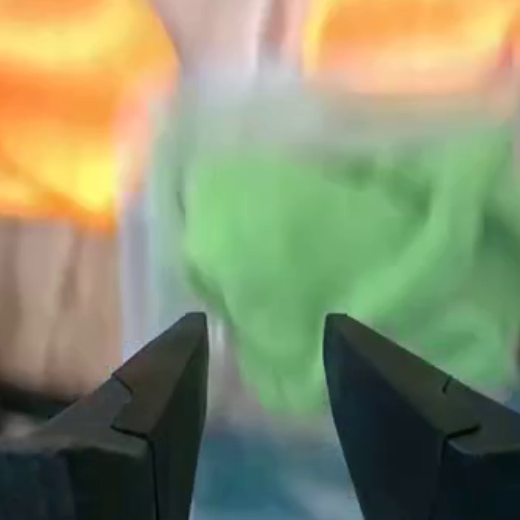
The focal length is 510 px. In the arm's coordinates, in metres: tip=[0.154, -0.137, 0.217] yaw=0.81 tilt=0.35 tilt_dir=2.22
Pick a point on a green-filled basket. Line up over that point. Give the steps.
Green-filled basket: pixel (379, 263)
Spot straight below the gripper: (222, 280)
Error right in the image ~ 0.101 m
Error up in the image ~ 0.011 m
Image right, in the arm's axes = (cos(yaw), sin(yaw)) = (cos(0.81), sin(0.81)) = (0.689, 0.724)
Image up, in the arm's axes = (-sin(yaw), cos(yaw)) = (-0.724, 0.689)
Move = error right * image right + error up * image up = 0.101 * (0.689, 0.724) + 0.011 * (-0.724, 0.689) = (0.062, 0.081) m
New position = tip + move = (0.154, -0.137) + (0.062, 0.081) = (0.216, -0.056) m
Length of the move = sqrt(0.062**2 + 0.081**2) = 0.102 m
Lined up already (within 0.02 m)? 0.102 >= 0.02, so no
